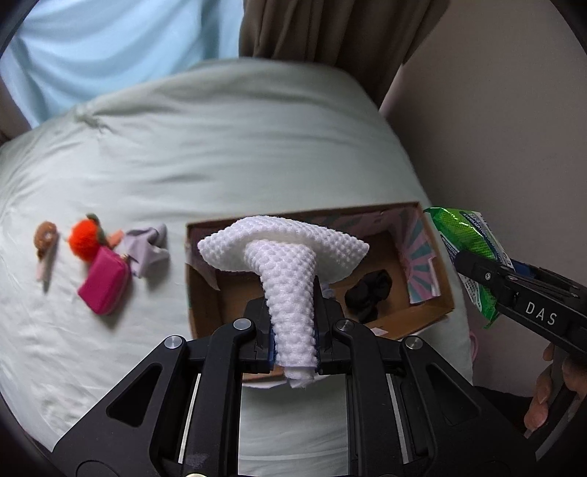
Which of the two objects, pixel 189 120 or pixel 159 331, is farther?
pixel 189 120

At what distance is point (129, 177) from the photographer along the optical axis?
1.158 ft

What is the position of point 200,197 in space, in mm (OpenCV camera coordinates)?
(-159, -46, 359)

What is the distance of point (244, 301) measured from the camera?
299mm

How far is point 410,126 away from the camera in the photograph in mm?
628

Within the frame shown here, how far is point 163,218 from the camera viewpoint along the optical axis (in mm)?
335

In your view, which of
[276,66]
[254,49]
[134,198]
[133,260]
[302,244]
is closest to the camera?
[302,244]

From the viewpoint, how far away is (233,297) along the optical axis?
29.8 centimetres

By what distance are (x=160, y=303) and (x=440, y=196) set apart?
0.723 m

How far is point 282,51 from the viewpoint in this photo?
1.721 ft

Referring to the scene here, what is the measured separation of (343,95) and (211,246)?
1.839 feet

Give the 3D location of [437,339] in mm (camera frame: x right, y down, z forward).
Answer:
(261, 208, 310)

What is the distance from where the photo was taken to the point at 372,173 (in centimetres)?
43.6

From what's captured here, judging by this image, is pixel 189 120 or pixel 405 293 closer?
pixel 405 293

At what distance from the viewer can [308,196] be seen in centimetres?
39.1

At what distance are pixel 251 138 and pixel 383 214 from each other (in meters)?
0.290

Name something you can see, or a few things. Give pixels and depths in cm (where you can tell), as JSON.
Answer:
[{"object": "open cardboard box", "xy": [436, 289], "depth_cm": 26.1}, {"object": "pale green bed", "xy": [219, 146], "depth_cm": 40.6}, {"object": "pink pouch", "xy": [104, 282], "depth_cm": 24.2}, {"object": "lilac cloth", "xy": [146, 247], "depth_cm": 27.1}, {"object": "white waffle cloth", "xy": [286, 257], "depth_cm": 9.7}, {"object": "orange pompom", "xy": [86, 239]}]

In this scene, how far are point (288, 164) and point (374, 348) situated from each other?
15.06 inches
